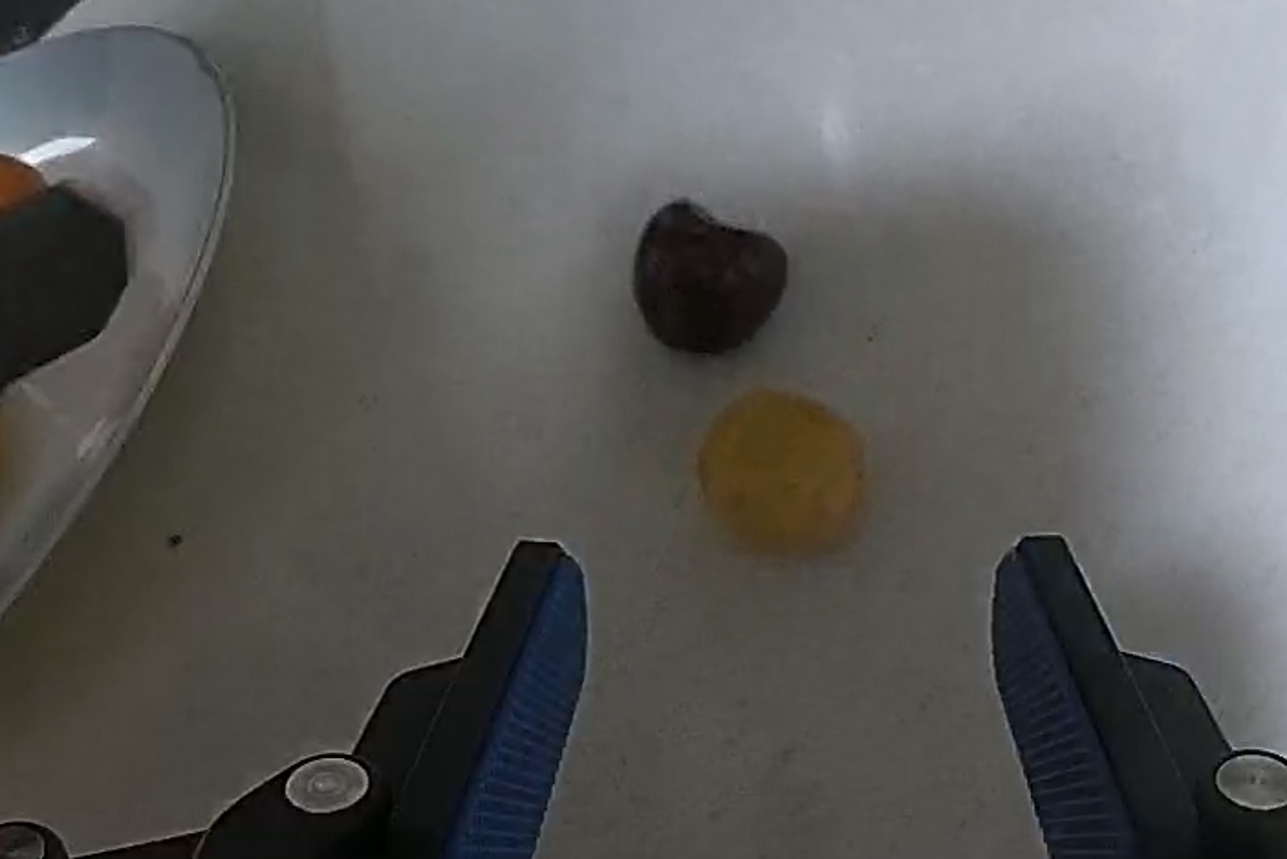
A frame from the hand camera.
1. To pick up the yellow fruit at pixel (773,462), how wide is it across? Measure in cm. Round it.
Side to side, the width of the yellow fruit at pixel (773,462) is about 3 cm.
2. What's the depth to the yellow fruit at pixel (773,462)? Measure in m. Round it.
Measured from the camera, the yellow fruit at pixel (773,462) is 0.18 m away.
